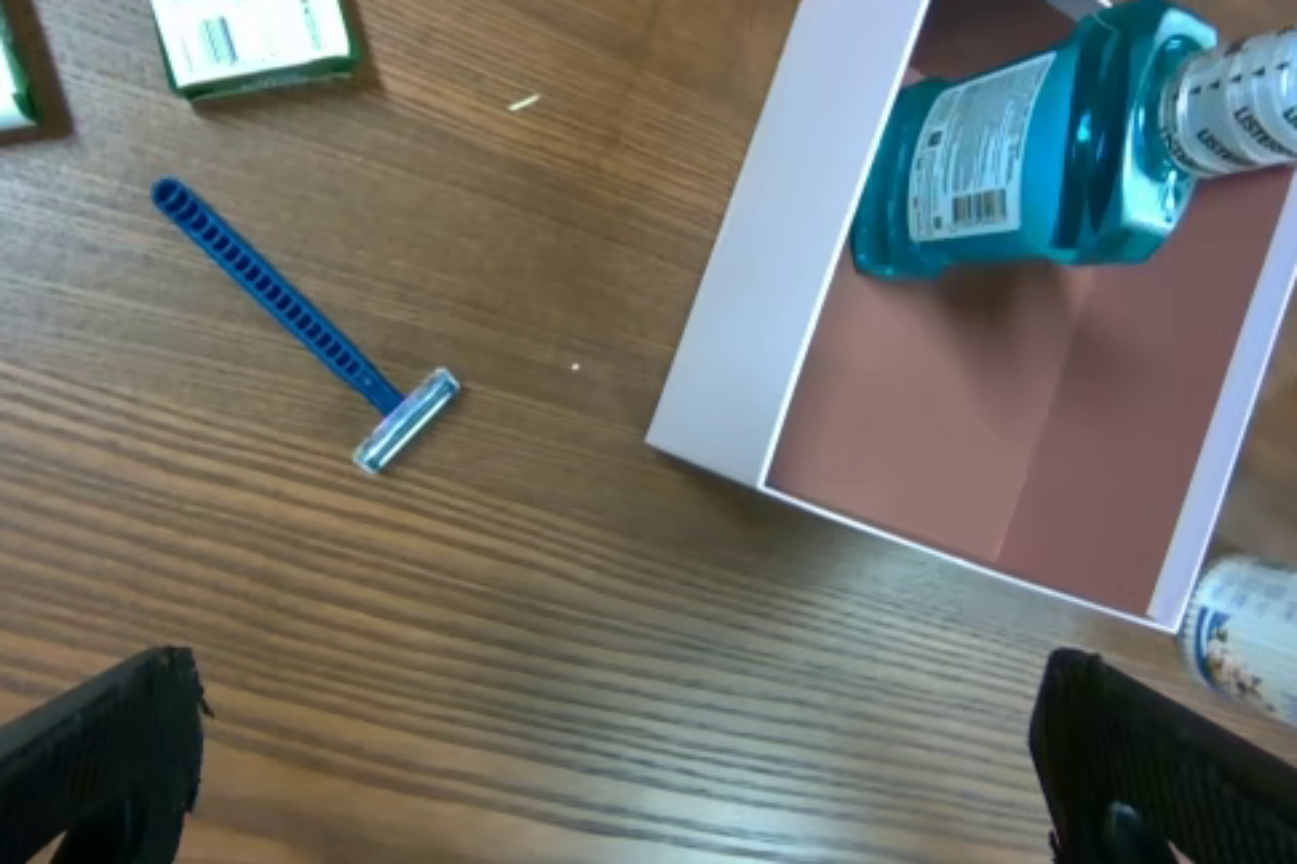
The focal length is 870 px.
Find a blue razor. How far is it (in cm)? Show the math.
Position in the image: (410, 410)
Edge pixels: (166, 180), (417, 432)
Size in the image = sqrt((417 - 166)**2 + (432 - 180)**2) = 356 px
True size ~ 11.3 cm
Depth = focal length * true size / size in the image = 870 * 11.3 / 356 = 27.6 cm
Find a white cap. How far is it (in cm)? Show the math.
Position in the image: (1271, 97)
Edge pixels: (1254, 38), (1285, 163)
Size in the image = sqrt((1285 - 1254)**2 + (163 - 38)**2) = 129 px
True size ~ 3.2 cm
Depth = focal length * true size / size in the image = 870 * 3.2 / 129 = 21.6 cm
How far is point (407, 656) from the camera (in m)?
0.32
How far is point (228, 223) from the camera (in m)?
0.29
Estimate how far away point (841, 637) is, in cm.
37.7
